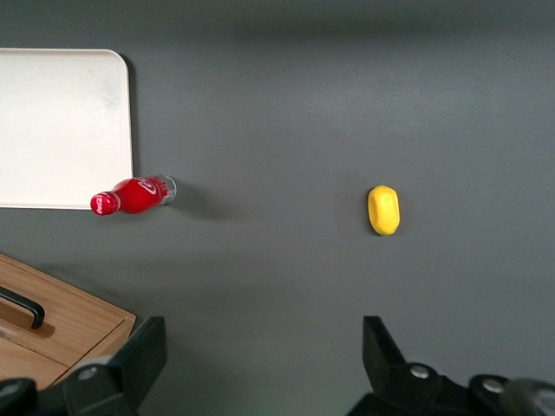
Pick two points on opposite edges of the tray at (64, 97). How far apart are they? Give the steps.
True size ~ 26.8 cm
Opposite edges: (66, 49), (66, 208)
Apparent size = 208 - 49 = 159 px
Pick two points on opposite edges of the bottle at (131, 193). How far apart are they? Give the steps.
True size ~ 4.9 cm
Opposite edges: (128, 180), (138, 213)
Apparent size = sqrt((138 - 128)**2 + (213 - 180)**2) = 34 px
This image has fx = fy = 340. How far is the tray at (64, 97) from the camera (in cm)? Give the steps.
Depth = focal length * true size / apparent size = 340 * 26.8 / 159 = 57.3 cm
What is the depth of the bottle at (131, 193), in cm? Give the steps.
Depth = focal length * true size / apparent size = 340 * 4.9 / 34 = 49.0 cm
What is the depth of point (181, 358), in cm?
62.2
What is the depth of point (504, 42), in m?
0.535
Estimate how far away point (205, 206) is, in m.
0.582
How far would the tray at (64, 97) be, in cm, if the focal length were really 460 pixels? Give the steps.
Depth = focal length * true size / apparent size = 460 * 26.8 / 159 = 77.5 cm
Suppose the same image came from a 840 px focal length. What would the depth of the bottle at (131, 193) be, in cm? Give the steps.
Depth = focal length * true size / apparent size = 840 * 4.9 / 34 = 121.1 cm
